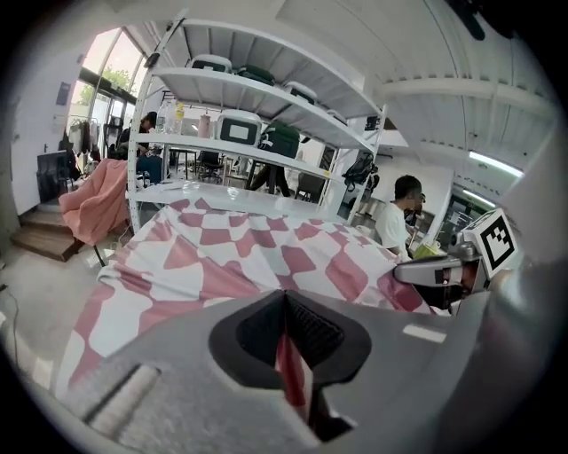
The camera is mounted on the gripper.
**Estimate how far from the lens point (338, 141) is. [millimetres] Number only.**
1297

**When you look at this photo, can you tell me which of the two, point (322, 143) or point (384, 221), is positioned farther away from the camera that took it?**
point (322, 143)

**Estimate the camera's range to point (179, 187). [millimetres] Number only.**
896

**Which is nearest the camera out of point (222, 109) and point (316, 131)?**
point (222, 109)

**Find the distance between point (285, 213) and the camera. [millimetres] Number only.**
1076

